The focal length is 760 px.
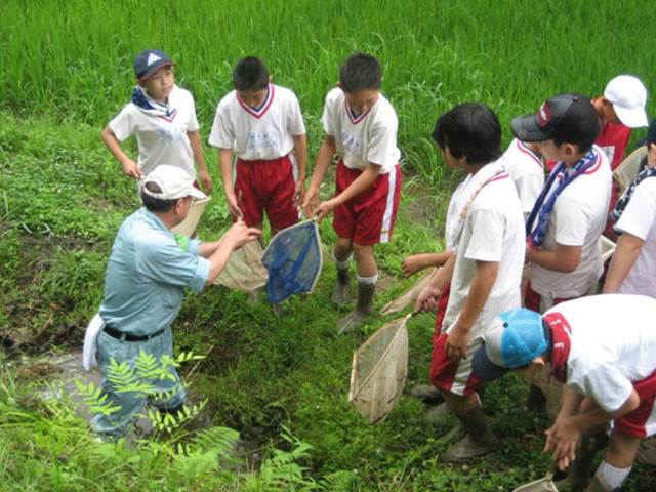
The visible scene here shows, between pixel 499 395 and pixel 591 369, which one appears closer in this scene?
pixel 591 369

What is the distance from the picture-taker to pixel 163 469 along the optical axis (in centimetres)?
264

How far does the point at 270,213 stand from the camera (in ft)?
15.0

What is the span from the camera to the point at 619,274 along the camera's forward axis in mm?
3104

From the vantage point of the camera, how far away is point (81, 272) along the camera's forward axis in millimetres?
4652

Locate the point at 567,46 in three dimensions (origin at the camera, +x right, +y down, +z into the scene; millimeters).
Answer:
(2142, -1784, 6789)

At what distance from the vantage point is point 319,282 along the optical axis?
4.88m

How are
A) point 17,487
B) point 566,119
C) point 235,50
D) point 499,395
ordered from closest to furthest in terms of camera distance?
1. point 17,487
2. point 566,119
3. point 499,395
4. point 235,50

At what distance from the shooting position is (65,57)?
22.1ft

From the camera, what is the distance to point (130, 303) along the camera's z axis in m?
3.26

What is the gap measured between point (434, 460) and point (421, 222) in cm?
255

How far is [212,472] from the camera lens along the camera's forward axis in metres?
2.93

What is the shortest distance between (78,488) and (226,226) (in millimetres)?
3004

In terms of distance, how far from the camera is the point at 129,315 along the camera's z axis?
3.28 metres

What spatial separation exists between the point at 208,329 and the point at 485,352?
196cm

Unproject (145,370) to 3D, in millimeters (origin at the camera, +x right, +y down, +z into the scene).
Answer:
(-678, 462, 2812)

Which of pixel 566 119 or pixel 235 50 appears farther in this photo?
pixel 235 50

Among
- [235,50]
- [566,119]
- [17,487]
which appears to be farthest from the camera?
[235,50]

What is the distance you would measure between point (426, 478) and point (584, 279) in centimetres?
114

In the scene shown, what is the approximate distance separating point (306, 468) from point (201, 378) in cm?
100

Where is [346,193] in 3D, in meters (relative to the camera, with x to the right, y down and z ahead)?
(0.10, -0.28, 4.03)

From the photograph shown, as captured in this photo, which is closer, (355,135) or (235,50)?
(355,135)

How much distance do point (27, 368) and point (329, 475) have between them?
185 cm
